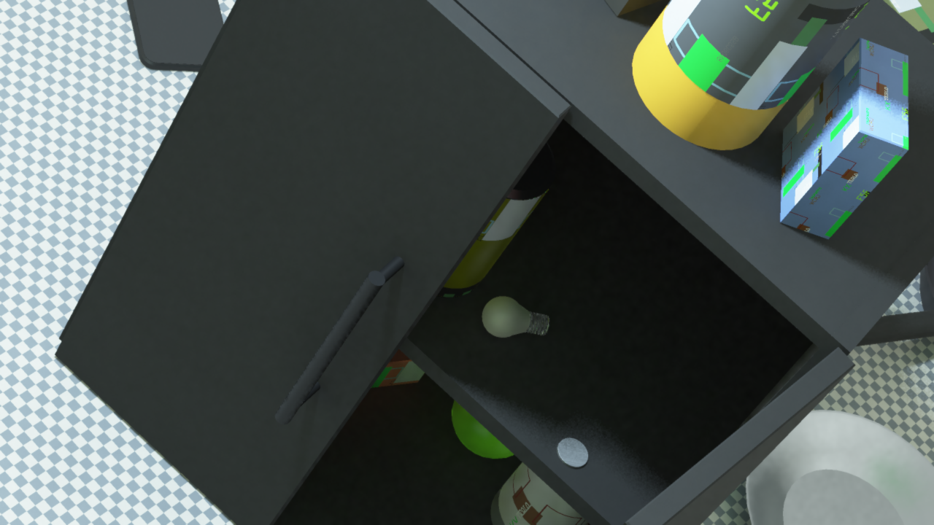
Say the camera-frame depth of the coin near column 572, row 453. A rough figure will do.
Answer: The coin near column 572, row 453 lies at roughly 169 centimeters from the camera.
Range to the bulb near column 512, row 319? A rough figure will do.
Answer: The depth at the bulb near column 512, row 319 is 170 centimeters.
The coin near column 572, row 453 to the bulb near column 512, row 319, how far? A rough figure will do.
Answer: The coin near column 572, row 453 and the bulb near column 512, row 319 sit about 9 centimeters from each other.
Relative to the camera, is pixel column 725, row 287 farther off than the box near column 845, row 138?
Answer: Yes.
